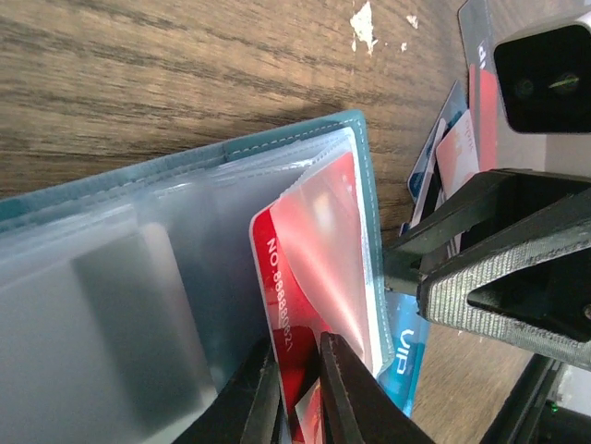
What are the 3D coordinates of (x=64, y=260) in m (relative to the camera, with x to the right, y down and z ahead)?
(-0.043, 0.006, 0.065)

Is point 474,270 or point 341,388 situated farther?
point 474,270

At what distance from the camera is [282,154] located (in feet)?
0.325

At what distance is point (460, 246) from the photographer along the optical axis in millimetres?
176

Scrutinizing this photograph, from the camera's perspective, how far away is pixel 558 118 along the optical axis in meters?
0.146

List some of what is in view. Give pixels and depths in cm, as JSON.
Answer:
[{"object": "red card", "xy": [314, 232], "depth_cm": 9.8}]

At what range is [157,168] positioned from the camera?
3.08 inches

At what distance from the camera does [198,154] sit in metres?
0.085

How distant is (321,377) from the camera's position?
0.083 meters

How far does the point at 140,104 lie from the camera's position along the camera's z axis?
76 mm

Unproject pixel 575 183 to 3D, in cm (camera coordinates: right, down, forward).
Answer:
(10.8, -1.6, 14.0)

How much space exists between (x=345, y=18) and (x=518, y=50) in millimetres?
73

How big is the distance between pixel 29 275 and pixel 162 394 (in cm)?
3.8

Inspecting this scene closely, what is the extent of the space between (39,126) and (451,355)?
0.750 ft

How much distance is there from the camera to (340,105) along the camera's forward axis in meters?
0.126

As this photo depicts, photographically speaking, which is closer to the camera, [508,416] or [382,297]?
[382,297]

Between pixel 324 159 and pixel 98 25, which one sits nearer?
pixel 98 25

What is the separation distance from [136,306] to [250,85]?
6.2cm
